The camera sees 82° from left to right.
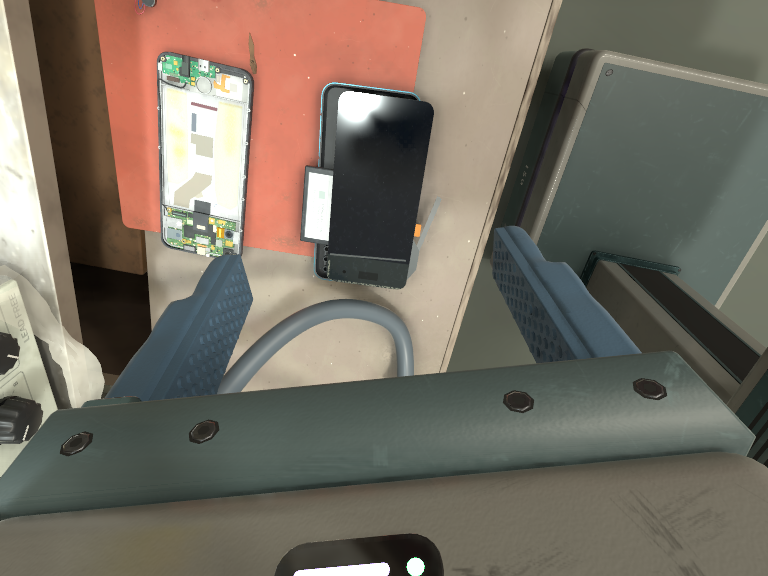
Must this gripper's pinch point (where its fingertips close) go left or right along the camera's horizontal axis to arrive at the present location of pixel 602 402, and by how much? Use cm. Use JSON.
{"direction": "right", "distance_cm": 3.9}

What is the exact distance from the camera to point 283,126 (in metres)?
0.357

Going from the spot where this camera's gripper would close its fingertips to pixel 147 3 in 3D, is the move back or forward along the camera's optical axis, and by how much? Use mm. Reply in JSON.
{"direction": "forward", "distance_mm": 156}

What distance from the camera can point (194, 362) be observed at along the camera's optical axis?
0.371ft

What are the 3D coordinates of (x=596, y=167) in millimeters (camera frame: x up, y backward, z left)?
(216, -795, -381)

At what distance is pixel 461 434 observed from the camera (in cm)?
6.6

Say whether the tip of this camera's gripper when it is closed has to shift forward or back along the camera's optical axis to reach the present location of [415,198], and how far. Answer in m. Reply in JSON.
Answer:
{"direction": "forward", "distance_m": 0.199}

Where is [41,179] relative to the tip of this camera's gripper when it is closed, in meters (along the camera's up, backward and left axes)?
(0.056, -0.099, 0.198)

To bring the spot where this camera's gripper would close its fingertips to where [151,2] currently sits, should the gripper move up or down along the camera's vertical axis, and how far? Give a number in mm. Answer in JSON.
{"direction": "up", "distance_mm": 197}

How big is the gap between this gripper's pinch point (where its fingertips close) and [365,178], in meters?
0.210

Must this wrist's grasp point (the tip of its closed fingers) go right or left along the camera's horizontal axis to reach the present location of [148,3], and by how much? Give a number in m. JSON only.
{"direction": "left", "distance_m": 0.164}

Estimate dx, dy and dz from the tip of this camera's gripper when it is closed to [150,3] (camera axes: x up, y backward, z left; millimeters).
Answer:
(196, -156, 163)

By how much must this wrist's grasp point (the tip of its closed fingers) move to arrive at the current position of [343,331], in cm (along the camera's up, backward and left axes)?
(-5.2, -28.3, 3.6)

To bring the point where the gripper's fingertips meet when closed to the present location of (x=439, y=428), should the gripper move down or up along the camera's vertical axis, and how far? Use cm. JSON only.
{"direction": "down", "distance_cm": 3.0}

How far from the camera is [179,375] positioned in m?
0.106

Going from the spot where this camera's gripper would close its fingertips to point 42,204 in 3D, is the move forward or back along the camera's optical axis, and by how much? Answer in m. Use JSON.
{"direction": "forward", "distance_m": 0.104}

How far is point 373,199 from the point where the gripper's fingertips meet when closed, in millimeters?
211
